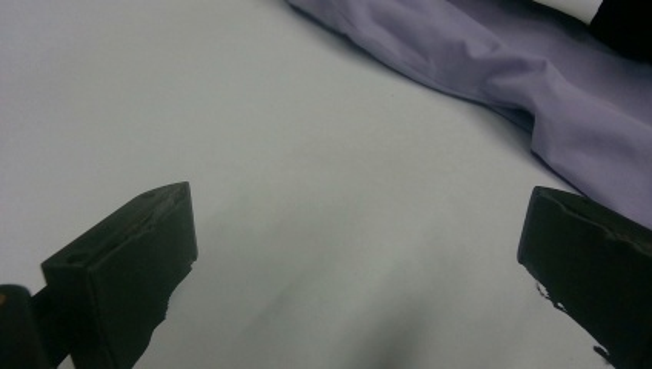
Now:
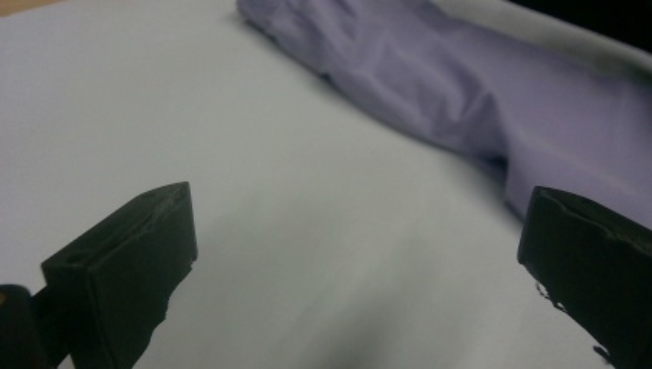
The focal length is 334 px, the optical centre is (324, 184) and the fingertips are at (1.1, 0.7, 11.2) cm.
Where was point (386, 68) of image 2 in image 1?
[401, 21]
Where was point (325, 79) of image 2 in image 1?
[345, 38]
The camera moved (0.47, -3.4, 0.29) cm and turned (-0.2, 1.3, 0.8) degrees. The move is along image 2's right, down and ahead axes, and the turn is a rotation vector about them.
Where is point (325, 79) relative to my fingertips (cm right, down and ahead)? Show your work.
Same point in image 1: (345, 38)
Lens distortion: small
With the camera's turn undone = (345, 38) rotated by (0.2, -1.3, -0.8) degrees = (335, 37)
Parallax in y = 37 - 79 = -42 px
Pixels from centre = 37 - 184 = -147 px
Depth = (focal length * move down - pixels from centre * move ahead) / parallax = (334 * (-3.4) - (-147) * 0.29) / (-42) = (-1135.6 - (-42.63)) / (-42) = -1092.97 / (-42) = 26.0 cm
Right of the camera = (x - centre x) * depth / focal length = (325 - 324) * 26.0 / 334 = 0.1 cm
Down from the camera = (y - centre y) * depth / focal length = (79 - 184) * 26.0 / 334 = -8.2 cm
Offset = (right, down, depth) - fingertips = (0.1, -8.2, 26.0) - (1.1, 0.7, 11.2) = (-1.0, -8.9, 14.8) cm
Between the fingers? no
